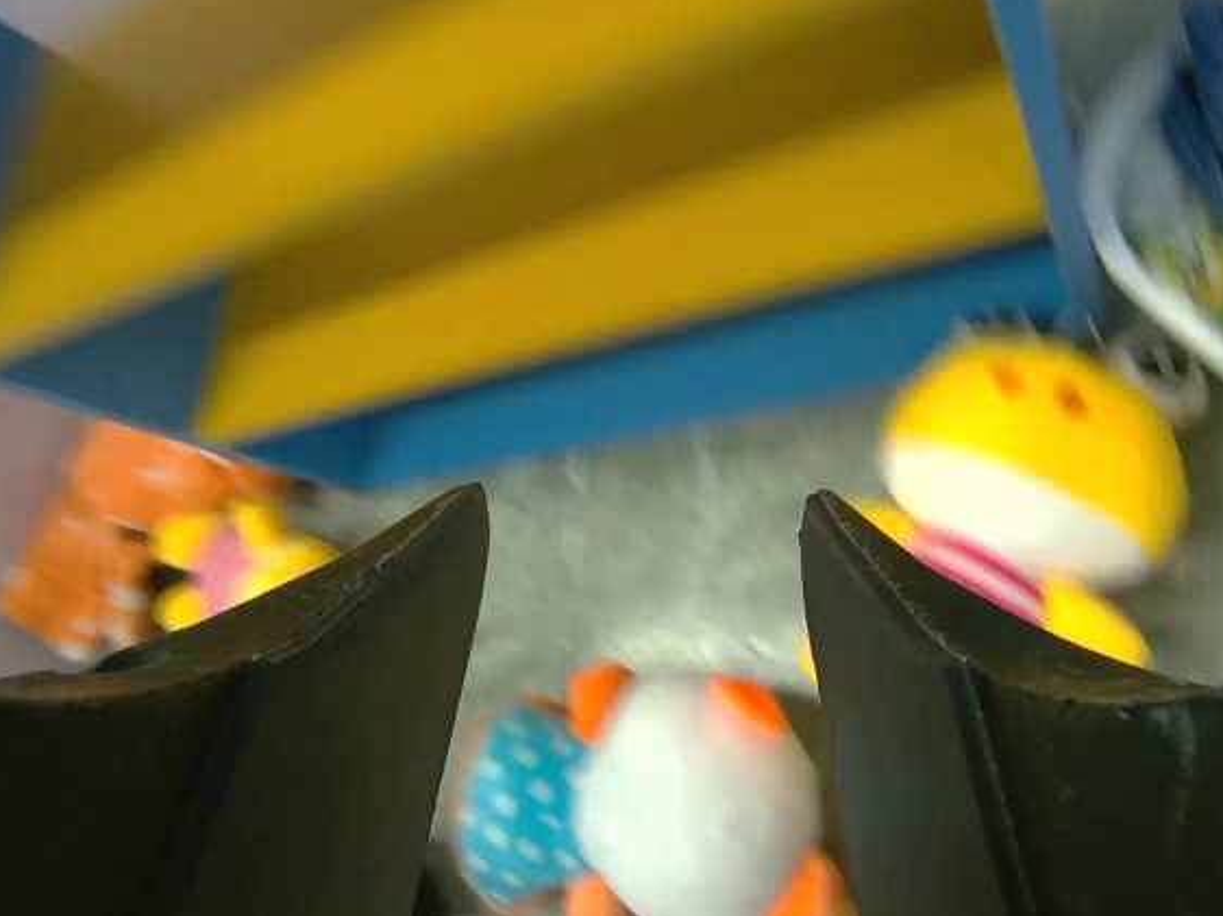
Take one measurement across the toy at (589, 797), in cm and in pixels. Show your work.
True size ≈ 17.2 cm
Opposite edges: (462, 797), (819, 797)
Size in the image = 819 − 462 = 357 px
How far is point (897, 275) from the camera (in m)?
0.469
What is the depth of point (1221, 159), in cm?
32.1
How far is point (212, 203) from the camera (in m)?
0.331
